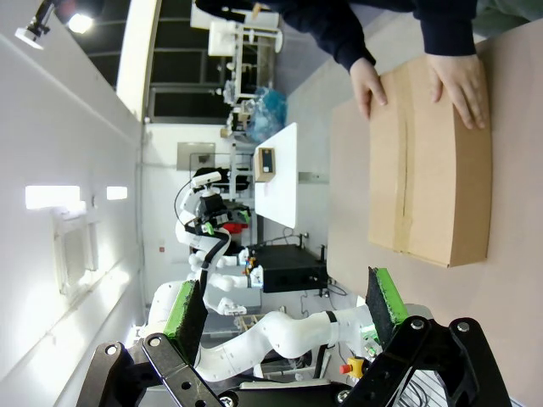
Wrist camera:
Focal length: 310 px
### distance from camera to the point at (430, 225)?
About 48.1 centimetres from the camera.

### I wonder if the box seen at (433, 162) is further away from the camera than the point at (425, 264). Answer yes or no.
No

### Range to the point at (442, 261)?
That's 44.6 centimetres.

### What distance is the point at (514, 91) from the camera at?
36.2 centimetres from the camera.

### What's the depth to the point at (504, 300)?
I'd estimate 39.9 centimetres.

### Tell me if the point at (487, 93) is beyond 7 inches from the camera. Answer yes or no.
Yes

